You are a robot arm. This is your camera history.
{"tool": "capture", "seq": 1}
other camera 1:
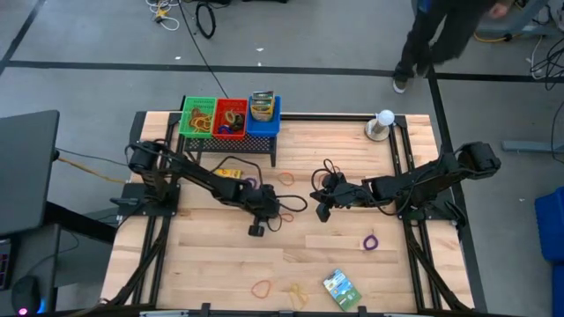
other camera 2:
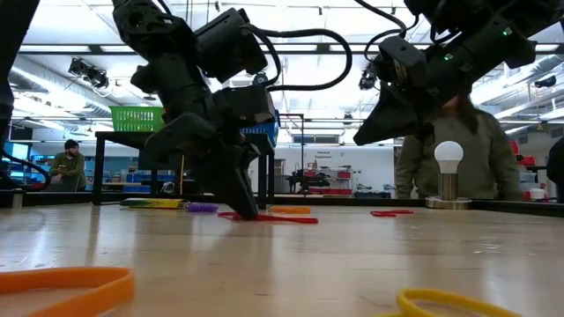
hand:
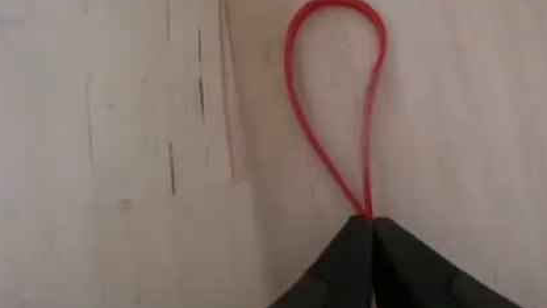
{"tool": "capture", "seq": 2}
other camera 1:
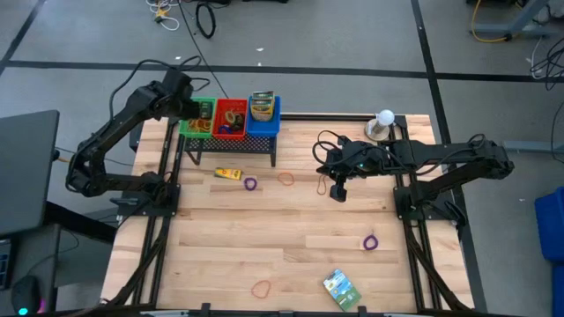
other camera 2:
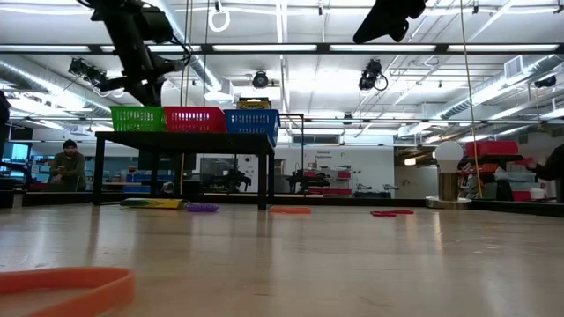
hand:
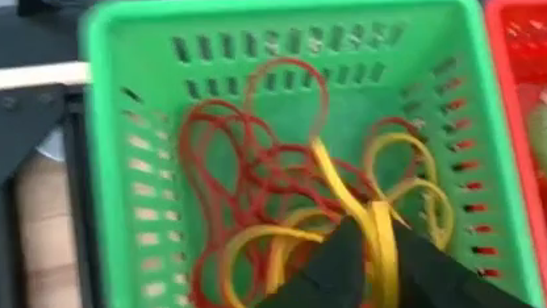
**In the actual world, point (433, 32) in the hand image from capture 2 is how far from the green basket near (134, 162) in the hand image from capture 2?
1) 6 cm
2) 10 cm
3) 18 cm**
2

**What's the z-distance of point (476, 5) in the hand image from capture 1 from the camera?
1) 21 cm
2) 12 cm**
2

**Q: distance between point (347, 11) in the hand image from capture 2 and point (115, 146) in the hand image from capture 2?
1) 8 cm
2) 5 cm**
1

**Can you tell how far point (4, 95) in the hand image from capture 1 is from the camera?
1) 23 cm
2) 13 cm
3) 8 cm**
2

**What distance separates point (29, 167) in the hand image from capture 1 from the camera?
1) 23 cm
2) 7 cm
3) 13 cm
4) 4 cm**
3

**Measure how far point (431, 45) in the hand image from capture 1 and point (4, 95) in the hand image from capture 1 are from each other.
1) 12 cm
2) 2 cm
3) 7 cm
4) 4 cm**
1

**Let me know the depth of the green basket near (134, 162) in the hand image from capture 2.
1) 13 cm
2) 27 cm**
1

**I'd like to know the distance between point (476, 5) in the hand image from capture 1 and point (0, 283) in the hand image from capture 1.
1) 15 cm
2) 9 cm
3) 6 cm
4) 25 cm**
1

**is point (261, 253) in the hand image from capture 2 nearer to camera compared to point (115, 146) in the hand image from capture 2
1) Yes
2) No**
2

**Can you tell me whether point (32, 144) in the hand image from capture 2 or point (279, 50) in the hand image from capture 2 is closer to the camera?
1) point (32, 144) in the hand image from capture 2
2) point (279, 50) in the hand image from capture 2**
2

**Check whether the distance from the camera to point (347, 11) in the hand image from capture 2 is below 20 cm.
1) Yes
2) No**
1

